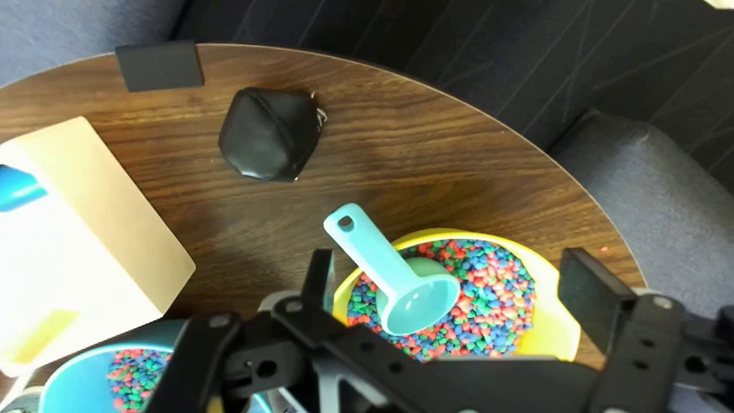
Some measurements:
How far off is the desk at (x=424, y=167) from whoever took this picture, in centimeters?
Approximately 30 cm.
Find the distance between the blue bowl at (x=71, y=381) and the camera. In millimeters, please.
Approximately 316 mm.
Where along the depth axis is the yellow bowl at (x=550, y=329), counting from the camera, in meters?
Approximately 0.30 m.
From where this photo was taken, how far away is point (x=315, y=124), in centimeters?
Approximately 26 cm.
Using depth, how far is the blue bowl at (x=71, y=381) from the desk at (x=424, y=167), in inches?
Approximately 12 in.
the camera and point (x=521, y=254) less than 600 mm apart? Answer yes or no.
Yes.
